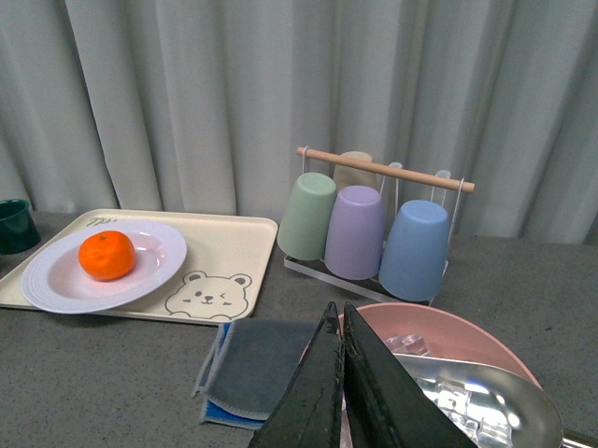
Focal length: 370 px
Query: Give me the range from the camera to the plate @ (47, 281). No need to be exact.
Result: Its depth is about 0.52m.
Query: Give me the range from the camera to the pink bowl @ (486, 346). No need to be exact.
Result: Its depth is about 0.34m.
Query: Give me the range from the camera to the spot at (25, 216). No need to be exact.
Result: Its depth is about 0.64m.
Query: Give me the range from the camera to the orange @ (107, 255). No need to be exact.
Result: Its depth is about 0.53m.
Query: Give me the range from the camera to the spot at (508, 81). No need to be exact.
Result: Its depth is about 0.59m.
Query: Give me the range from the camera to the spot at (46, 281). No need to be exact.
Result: Its depth is about 0.52m.
